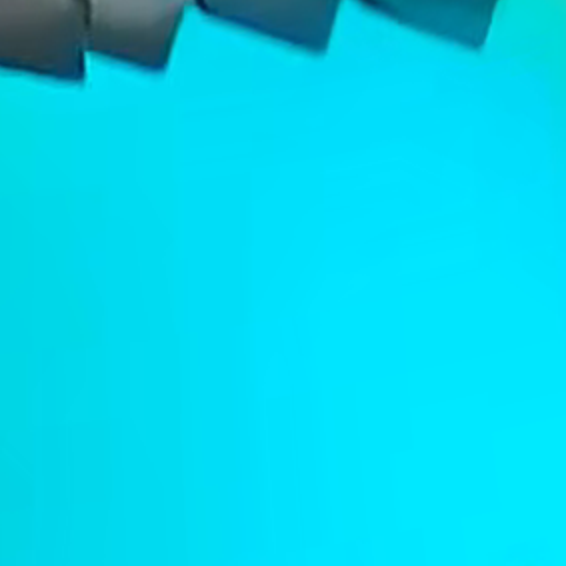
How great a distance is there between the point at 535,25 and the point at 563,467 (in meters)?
0.238

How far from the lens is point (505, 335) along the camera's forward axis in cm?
78.8

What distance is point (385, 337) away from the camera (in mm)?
774

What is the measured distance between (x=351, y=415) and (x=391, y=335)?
4.8cm

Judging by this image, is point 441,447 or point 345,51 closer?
point 345,51

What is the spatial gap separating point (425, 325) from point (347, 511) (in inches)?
4.31

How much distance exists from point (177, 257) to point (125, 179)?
0.054 metres

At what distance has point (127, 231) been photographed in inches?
27.55

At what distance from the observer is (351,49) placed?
70.1 cm

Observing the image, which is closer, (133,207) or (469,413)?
(133,207)

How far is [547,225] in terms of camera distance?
768 mm

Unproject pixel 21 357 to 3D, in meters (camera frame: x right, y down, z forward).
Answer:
(-0.130, 0.037, 0.728)

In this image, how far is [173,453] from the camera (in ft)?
2.528

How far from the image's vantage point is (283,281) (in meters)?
0.744

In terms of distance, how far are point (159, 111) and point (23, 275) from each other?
11.0 cm

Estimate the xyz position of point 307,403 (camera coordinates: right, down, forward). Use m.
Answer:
(0.012, 0.062, 0.775)

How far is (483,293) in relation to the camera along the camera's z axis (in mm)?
777

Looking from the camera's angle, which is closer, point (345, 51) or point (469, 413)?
point (345, 51)

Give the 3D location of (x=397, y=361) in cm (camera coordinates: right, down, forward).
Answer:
(5.9, 4.0, 78.1)

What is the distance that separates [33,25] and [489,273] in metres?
0.266

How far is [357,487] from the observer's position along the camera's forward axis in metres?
0.798
